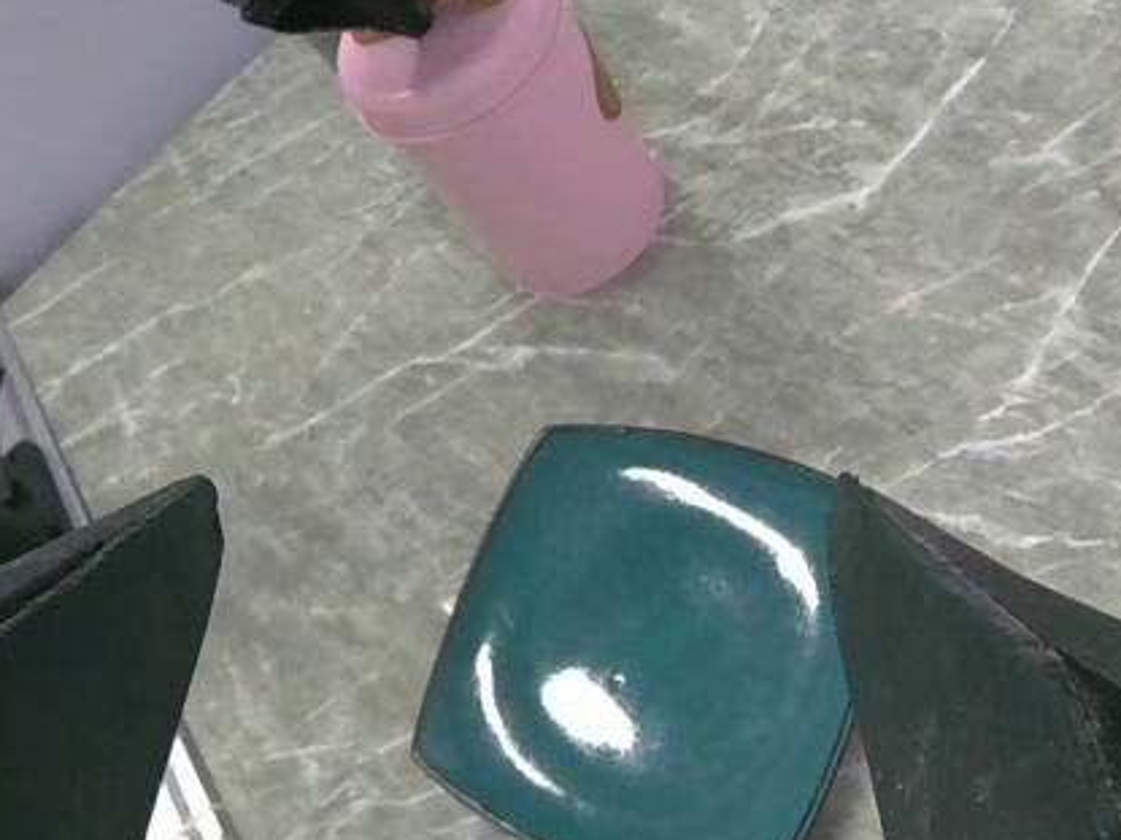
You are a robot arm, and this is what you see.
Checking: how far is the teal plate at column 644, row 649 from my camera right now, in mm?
approximately 456mm
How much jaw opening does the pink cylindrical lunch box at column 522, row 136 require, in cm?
approximately 9.8cm
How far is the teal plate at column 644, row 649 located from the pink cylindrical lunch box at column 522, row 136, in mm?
approximately 232mm
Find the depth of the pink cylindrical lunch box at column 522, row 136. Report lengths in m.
approximately 0.479m
